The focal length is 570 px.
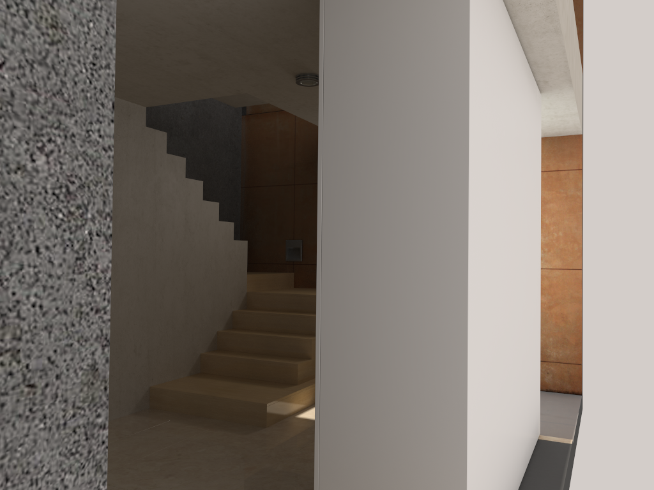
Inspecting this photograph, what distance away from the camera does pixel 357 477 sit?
7.07ft

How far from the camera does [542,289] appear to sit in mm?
5629

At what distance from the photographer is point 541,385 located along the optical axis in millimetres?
5613

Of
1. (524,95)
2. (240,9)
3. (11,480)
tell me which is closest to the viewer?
(11,480)

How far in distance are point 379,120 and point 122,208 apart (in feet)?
9.63

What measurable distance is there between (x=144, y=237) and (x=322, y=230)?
2837 mm

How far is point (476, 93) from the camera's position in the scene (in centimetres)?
210

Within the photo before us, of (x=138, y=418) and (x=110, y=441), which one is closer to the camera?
(x=110, y=441)

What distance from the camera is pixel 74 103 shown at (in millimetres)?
261

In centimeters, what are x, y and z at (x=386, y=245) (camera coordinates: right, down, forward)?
(22, 0, 213)

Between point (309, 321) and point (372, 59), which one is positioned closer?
point (372, 59)

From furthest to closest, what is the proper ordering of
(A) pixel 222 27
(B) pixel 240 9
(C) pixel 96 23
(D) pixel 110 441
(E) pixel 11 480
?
(D) pixel 110 441 > (A) pixel 222 27 > (B) pixel 240 9 > (C) pixel 96 23 > (E) pixel 11 480

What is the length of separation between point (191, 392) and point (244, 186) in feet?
10.9

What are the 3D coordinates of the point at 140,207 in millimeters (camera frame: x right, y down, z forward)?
(-1522, -305, 4630)

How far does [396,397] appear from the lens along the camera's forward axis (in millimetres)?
2094

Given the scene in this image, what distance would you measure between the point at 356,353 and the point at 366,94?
1.00 m

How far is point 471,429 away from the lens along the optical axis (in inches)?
80.2

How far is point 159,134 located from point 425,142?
3.33m

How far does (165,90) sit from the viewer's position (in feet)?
13.8

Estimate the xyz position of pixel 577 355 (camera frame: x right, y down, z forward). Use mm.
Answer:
(2422, 1064, 5472)

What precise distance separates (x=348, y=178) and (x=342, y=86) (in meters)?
0.37

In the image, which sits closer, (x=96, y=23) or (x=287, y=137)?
(x=96, y=23)

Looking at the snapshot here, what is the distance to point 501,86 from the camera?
103 inches
